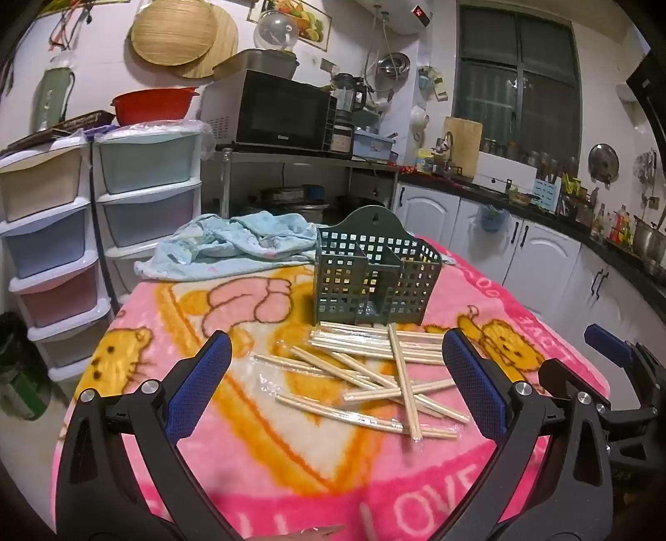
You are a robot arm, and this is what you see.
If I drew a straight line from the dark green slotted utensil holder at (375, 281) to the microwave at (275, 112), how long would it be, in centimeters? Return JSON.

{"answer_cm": 70.3}

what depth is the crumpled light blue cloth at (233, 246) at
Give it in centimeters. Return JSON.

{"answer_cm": 49.8}

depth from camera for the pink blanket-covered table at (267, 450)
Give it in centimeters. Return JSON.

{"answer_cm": 17.9}

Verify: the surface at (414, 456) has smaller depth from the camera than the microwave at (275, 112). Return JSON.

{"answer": true}

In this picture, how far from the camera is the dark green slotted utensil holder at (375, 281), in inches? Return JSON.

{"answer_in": 14.5}

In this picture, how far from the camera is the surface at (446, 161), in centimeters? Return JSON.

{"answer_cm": 166.9}

